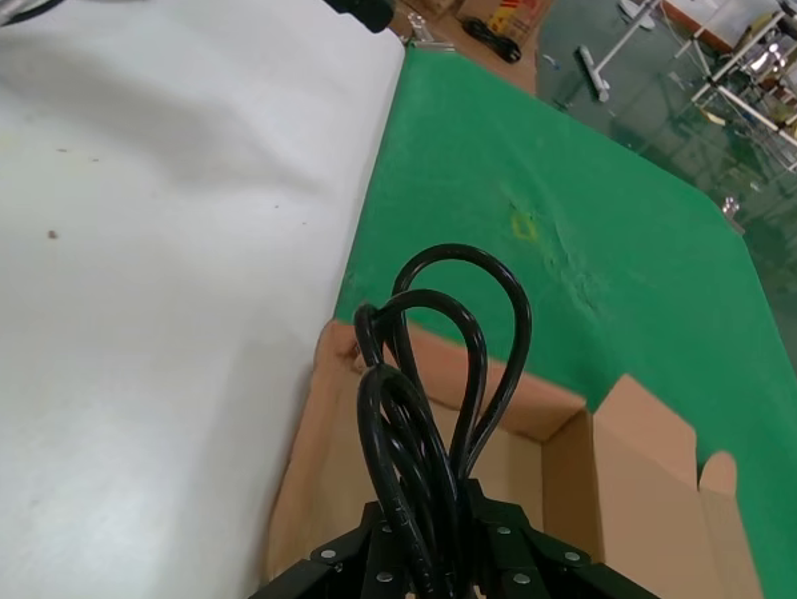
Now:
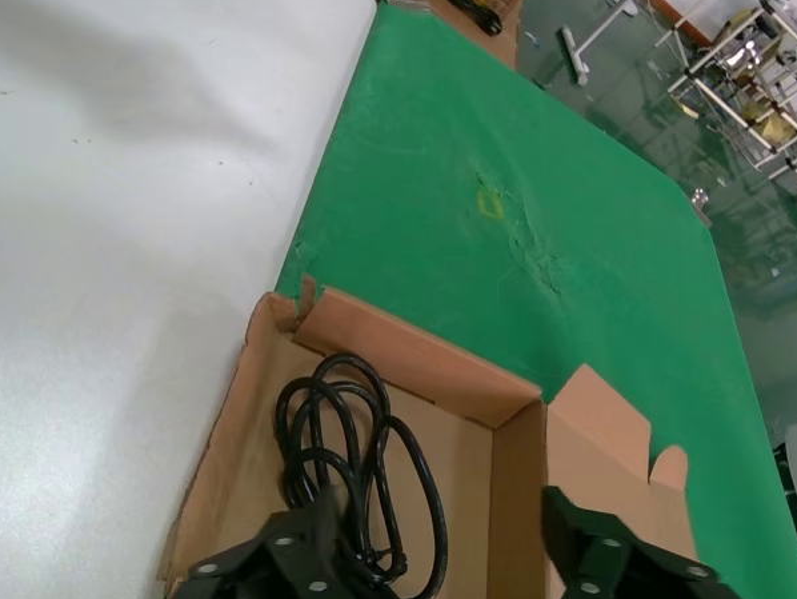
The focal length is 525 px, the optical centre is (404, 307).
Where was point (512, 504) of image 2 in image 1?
[565, 511]
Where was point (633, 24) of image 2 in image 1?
[651, 38]
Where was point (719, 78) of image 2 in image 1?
[743, 83]
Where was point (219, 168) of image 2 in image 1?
[275, 211]
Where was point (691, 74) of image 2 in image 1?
[714, 81]
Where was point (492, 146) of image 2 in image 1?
[522, 172]
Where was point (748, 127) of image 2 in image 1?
[778, 130]
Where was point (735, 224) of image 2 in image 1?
[773, 228]
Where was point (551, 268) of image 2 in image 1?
[586, 285]
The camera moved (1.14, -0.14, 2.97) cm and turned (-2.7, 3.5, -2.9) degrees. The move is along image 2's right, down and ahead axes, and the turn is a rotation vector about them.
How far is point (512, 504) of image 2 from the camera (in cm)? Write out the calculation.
In image 1: (565, 511)
Lens distortion: small
With the camera's turn undone = (565, 511) rotated by (2.7, -3.5, 2.9) degrees = (519, 487)
Parallax in y = 487 - 504 = -17 px
Pixels from centre = 487 - 307 = 180 px
Depth = (focal length * move down - pixels from centre * move ahead) / parallax = (525 * (-0.14) - 180 * 2.97) / (-17) = (-73.5 - 534.6) / (-17) = -608.1 / (-17) = 35.8 cm
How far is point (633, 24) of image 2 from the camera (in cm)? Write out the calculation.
In image 1: (651, 38)
Lens distortion: small
With the camera's turn undone = (651, 38) rotated by (2.7, -3.5, 2.9) degrees = (632, 26)
Parallax in y = 26 - 24 = 2 px, too small to triangulate
Estimated depth: about 398.7 cm
